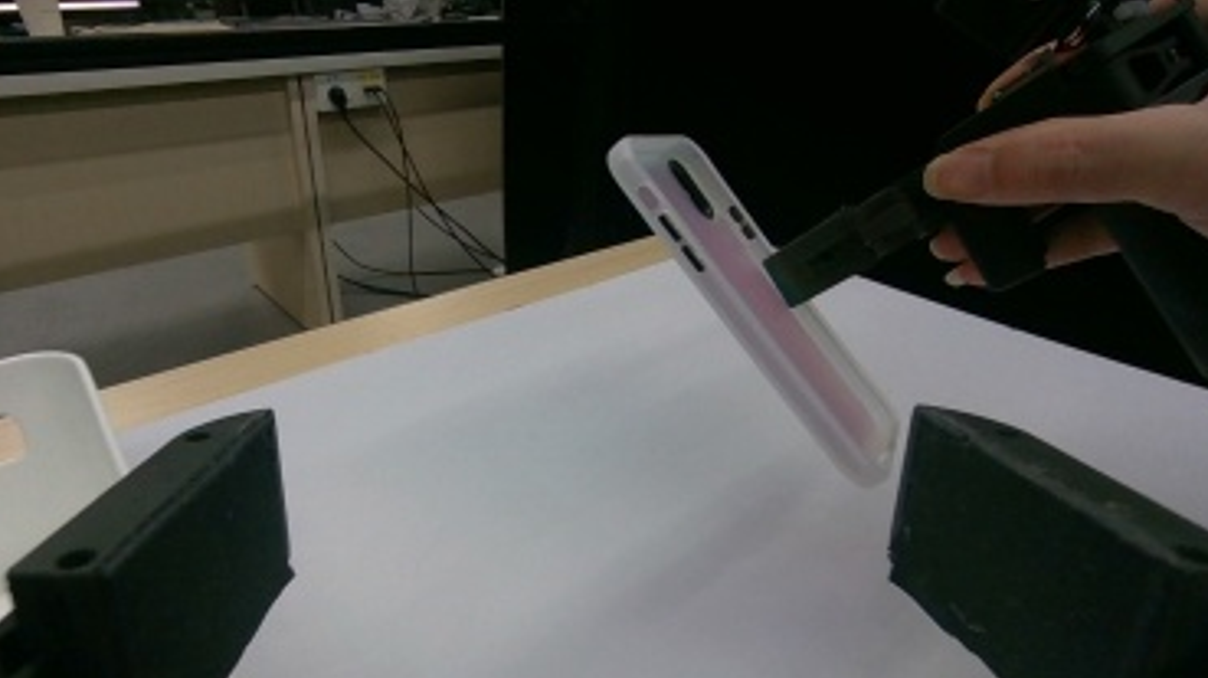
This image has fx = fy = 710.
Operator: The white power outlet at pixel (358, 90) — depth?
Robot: 1.665 m
